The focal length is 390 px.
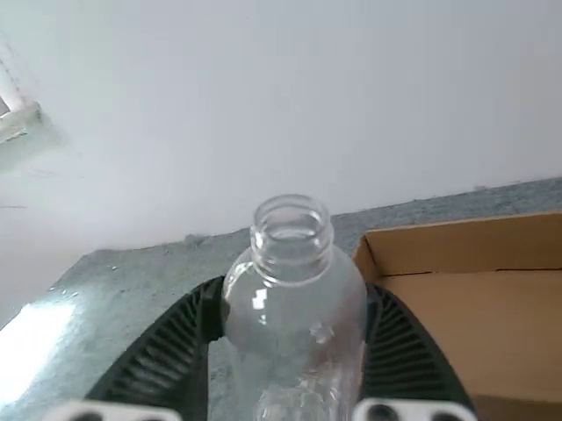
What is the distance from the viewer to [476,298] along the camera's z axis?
1.055ft

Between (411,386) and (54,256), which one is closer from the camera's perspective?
(411,386)

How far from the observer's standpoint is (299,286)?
4.32 inches

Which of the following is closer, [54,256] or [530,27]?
[530,27]

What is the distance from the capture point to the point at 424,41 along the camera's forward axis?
1.274 feet

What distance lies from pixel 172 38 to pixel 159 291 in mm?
320

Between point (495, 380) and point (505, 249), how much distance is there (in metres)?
0.107

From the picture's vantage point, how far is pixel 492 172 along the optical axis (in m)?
0.440

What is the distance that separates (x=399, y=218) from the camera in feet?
1.526

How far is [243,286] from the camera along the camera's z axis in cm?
11.4

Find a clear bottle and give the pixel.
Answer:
(295, 289)

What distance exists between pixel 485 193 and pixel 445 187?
4.2 cm

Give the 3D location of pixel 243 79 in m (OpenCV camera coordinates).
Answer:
(-0.053, -0.155, 0.464)

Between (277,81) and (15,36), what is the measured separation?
14.62 inches

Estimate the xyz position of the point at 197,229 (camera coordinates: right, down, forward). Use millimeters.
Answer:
(-145, 29, 623)

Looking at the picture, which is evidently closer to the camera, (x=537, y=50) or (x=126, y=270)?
(x=537, y=50)

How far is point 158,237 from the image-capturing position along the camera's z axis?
66.2 cm

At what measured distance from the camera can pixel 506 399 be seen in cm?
19.8
